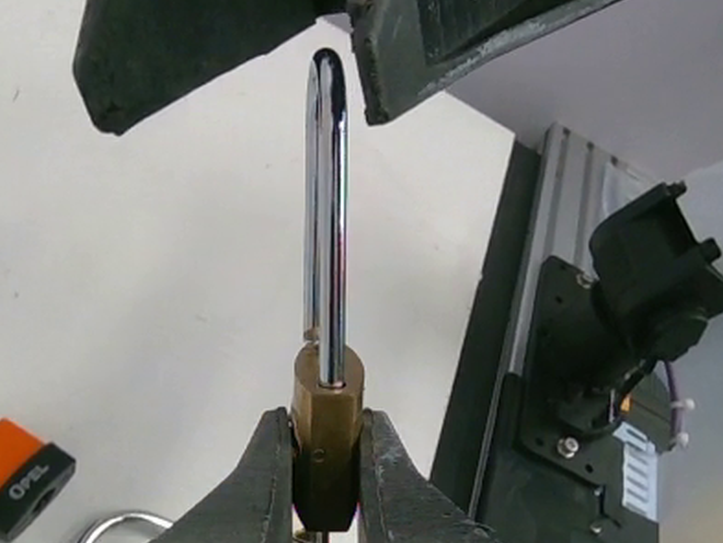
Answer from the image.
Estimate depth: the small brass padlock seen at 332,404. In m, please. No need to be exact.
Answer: Approximately 0.12 m
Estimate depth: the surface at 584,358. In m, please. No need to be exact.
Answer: Approximately 0.50 m
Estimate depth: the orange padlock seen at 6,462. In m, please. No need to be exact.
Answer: Approximately 0.31 m
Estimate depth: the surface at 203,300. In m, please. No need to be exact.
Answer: Approximately 0.44 m
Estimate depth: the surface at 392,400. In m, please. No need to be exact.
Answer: Approximately 0.46 m
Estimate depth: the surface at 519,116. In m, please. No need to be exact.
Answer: Approximately 0.77 m
